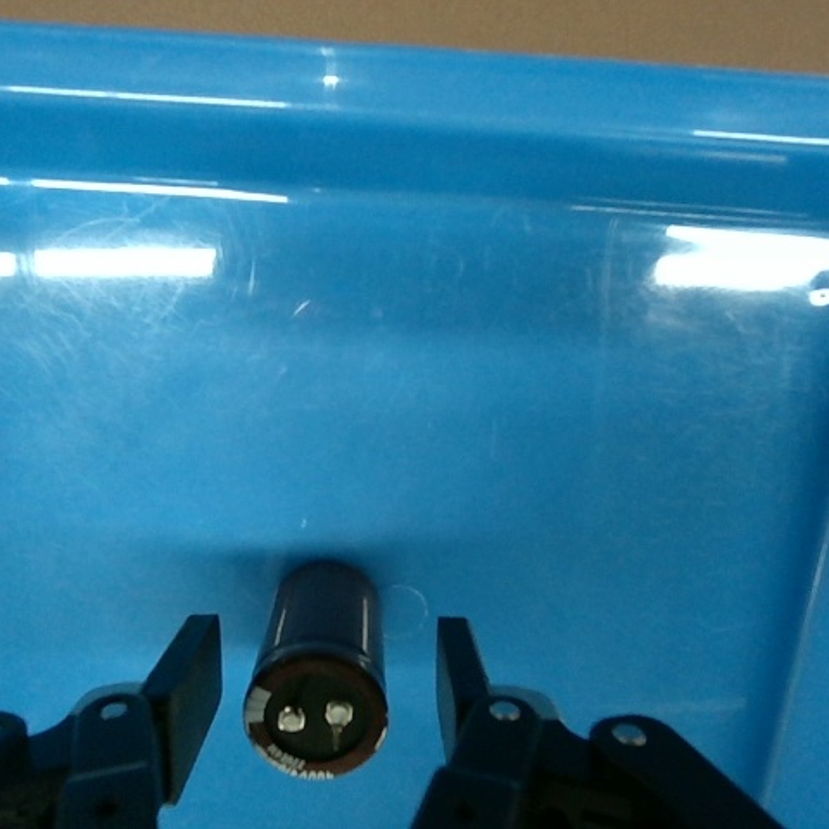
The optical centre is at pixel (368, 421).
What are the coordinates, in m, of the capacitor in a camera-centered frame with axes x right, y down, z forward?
(-0.009, 0.049, 0.134)
